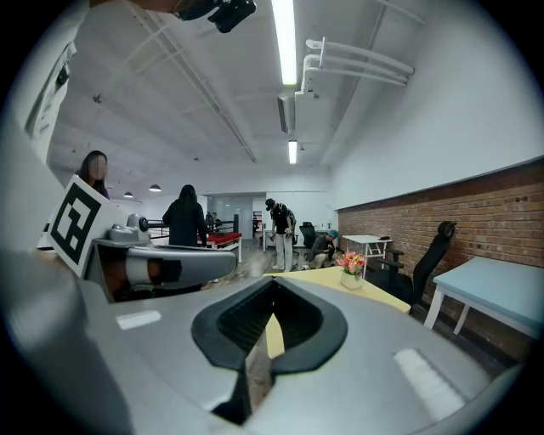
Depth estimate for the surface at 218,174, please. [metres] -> approximately 5.023 m
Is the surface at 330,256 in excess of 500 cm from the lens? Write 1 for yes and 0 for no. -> 0
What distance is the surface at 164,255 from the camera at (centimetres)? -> approximately 9.8 cm
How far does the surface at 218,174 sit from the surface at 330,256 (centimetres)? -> approximately 504.3 cm
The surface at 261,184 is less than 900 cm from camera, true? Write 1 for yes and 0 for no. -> 1
